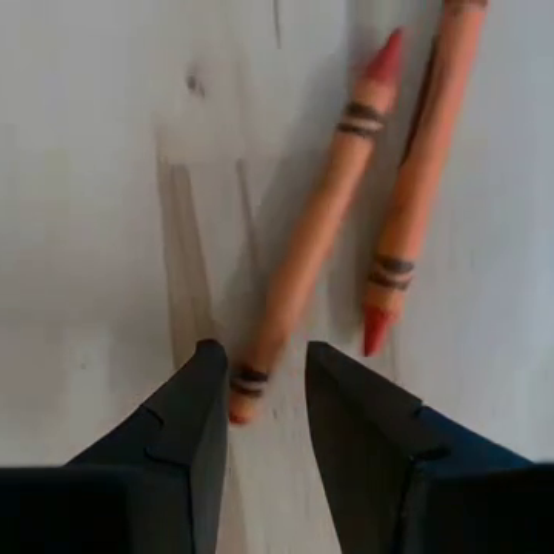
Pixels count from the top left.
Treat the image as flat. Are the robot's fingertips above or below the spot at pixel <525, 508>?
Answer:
In the image, the robot's fingertips are above the spot at pixel <525, 508>.
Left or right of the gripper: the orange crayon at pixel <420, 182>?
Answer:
Right.
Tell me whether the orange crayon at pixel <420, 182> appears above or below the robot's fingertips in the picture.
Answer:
The orange crayon at pixel <420, 182> appears above the robot's fingertips in the picture.
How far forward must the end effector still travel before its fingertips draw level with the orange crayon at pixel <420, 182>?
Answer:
Around 0.009 meters to go.
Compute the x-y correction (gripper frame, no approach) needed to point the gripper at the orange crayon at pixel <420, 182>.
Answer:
You'd move 0.030 meters right and 0.038 meters up.
